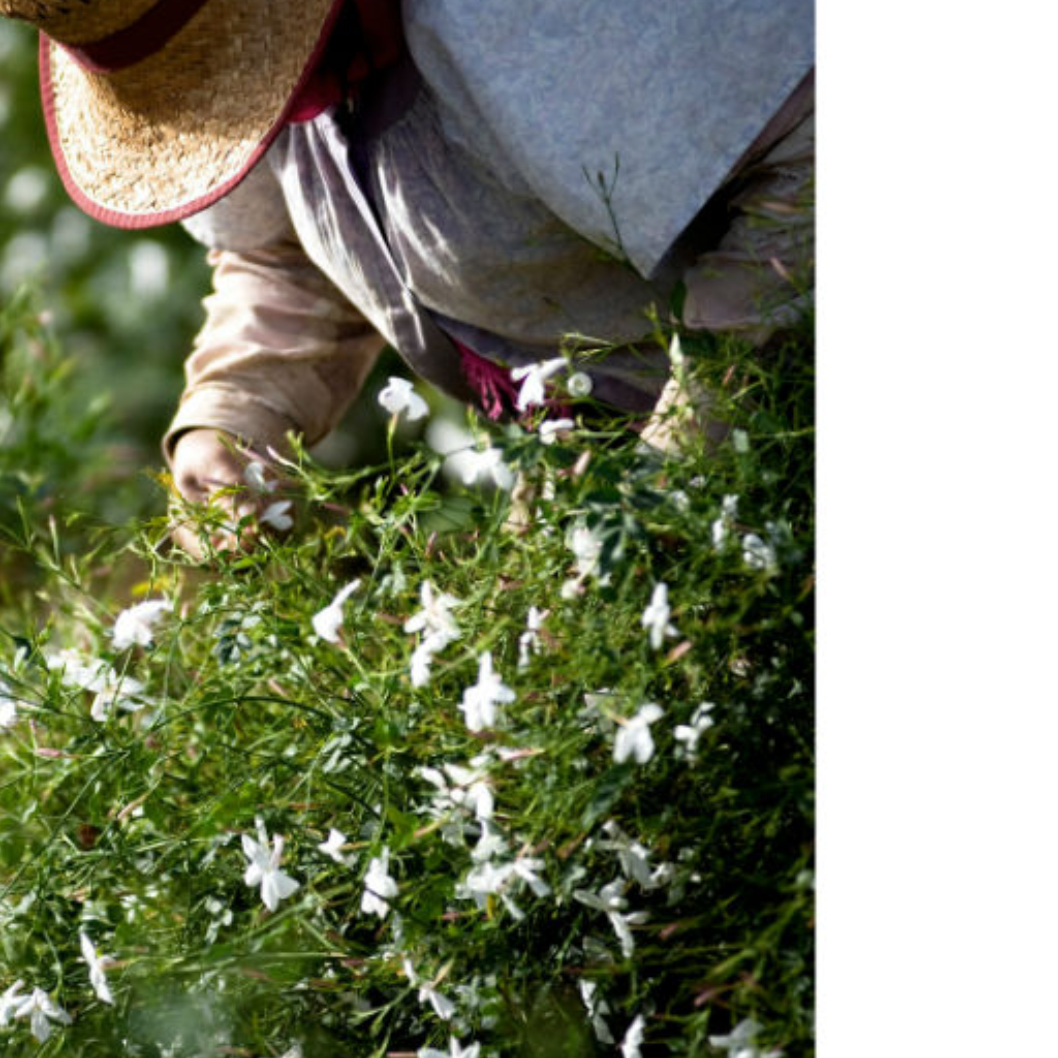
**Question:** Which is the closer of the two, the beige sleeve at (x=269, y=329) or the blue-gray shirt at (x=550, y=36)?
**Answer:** blue-gray shirt

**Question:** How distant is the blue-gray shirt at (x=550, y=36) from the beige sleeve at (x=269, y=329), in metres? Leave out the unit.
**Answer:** 0.41

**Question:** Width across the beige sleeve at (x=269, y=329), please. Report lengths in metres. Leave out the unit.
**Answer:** 0.11

